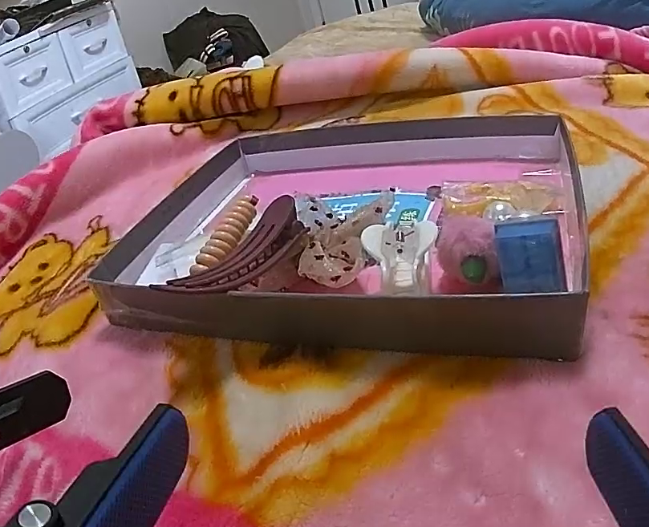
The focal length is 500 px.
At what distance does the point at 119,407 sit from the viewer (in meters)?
0.257

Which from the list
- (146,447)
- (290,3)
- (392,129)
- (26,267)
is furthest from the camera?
(290,3)

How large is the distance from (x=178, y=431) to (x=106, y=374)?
20.4 centimetres

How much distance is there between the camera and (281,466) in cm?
20.3

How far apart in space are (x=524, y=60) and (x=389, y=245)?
383mm

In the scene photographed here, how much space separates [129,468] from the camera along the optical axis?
0.286 feet

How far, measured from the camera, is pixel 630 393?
17.6cm

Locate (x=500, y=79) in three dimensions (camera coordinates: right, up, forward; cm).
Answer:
(19.6, 21.3, 50.7)

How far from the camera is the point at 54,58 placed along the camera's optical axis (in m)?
1.299

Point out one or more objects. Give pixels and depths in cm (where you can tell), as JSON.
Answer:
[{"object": "pink pompom", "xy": [464, 256], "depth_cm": 24.7}, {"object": "small blue box", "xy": [528, 247], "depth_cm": 21.4}, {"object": "peach spiral hair tie", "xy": [229, 235]}, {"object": "shallow grey box", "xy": [343, 322], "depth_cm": 23.7}]

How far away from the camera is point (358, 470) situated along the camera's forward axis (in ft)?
0.631

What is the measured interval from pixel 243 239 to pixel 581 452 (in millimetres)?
227

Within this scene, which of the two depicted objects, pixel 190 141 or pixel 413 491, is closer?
pixel 413 491

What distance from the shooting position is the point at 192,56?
7.079 ft

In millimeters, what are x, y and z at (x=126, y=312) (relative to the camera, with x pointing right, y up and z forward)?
(-133, -31, 309)

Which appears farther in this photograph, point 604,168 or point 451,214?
point 604,168

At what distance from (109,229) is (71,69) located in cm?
123.0

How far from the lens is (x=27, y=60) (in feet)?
3.957
